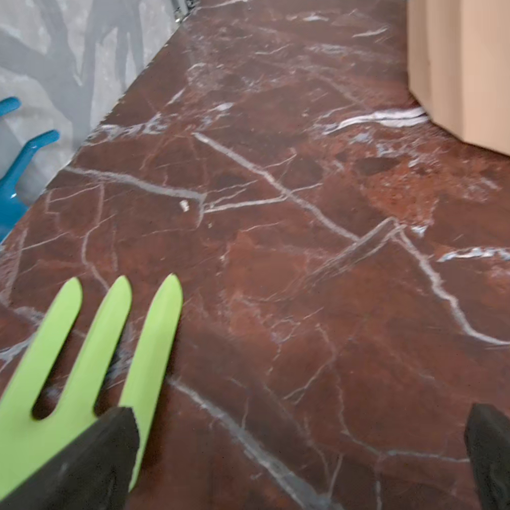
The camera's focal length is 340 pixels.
Relative to the jaws, the side-to-side position of the green garden fork is 11 cm left.
The gripper's vertical error to the green garden fork, expressed in its own frame, is 4 cm down.
